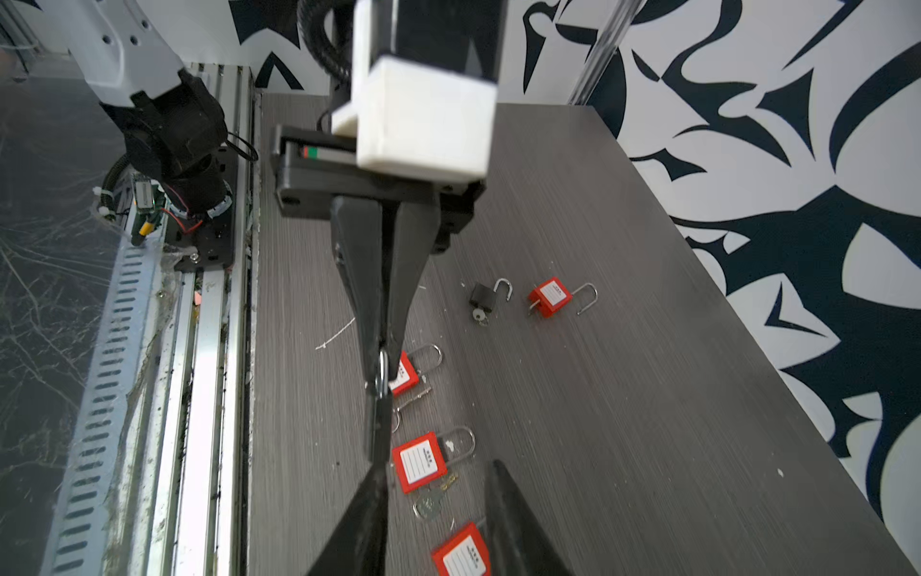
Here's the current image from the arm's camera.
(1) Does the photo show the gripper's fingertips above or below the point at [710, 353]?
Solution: below
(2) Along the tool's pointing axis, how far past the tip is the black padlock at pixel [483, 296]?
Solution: 12.6 in
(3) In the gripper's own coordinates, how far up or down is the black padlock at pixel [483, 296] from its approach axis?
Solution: down 4.6 in
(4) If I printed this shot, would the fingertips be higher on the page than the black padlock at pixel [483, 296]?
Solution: nope
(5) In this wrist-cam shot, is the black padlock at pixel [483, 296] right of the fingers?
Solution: yep
